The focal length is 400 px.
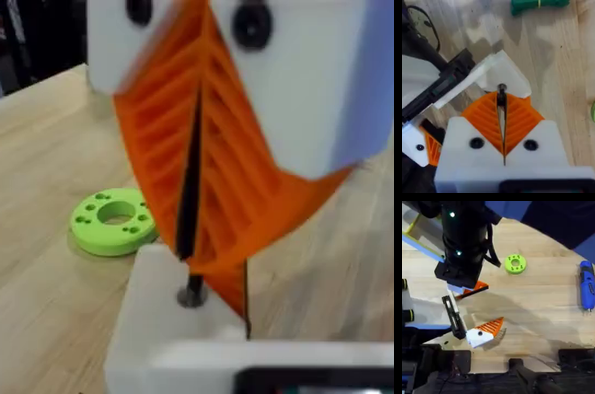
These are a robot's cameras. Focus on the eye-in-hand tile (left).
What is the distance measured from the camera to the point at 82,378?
30.0 centimetres

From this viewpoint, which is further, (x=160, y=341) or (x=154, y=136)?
(x=154, y=136)

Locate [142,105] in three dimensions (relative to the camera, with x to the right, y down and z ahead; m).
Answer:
(-0.019, -0.032, 0.144)

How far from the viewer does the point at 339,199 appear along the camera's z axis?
0.463 metres

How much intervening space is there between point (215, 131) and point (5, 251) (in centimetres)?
34.8

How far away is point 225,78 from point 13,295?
1.054 ft

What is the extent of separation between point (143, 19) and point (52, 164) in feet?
1.430

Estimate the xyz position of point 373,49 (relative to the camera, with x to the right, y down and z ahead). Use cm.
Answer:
(3.7, -3.1, 8.1)

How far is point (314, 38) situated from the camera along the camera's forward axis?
0.082m

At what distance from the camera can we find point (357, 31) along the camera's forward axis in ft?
0.252

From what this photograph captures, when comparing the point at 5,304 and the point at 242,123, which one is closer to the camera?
the point at 242,123

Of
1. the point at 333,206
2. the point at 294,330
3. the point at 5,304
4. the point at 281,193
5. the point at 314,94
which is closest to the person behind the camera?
the point at 314,94

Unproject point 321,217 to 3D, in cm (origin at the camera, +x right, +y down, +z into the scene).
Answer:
(14.0, 2.3, 43.8)

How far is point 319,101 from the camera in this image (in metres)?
0.085

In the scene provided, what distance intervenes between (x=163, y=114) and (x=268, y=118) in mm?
54

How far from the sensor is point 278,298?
350 millimetres

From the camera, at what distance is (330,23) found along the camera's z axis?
7.9 centimetres

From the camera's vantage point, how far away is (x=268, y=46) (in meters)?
0.091

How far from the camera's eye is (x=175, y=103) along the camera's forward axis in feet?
0.446

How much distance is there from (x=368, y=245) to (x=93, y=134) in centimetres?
40.4

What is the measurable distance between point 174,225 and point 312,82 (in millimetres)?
81

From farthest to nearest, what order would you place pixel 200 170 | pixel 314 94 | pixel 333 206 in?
pixel 333 206 > pixel 200 170 > pixel 314 94

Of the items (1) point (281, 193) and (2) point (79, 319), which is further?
(2) point (79, 319)
